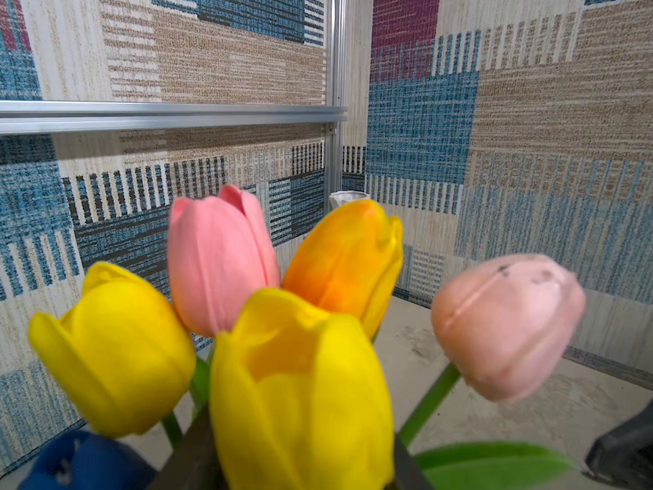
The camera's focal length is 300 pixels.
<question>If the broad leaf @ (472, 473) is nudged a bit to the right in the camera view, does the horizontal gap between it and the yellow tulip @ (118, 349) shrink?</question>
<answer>no</answer>
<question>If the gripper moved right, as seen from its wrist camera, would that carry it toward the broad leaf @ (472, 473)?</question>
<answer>yes</answer>
